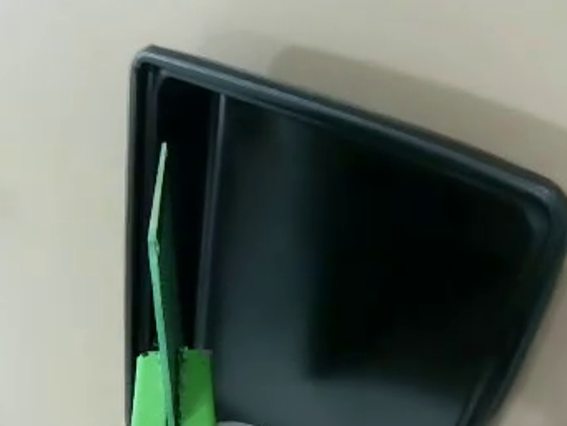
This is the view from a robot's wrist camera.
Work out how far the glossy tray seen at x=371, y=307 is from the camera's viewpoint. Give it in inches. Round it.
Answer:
I'd say 7 inches.
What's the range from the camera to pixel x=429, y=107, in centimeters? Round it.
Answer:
About 16 centimeters.
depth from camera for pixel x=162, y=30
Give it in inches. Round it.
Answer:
The depth is 9 inches.
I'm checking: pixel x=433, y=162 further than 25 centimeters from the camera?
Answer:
nope
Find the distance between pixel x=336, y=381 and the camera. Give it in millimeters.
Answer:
Close to 199 millimeters.
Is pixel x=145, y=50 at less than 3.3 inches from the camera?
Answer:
nope
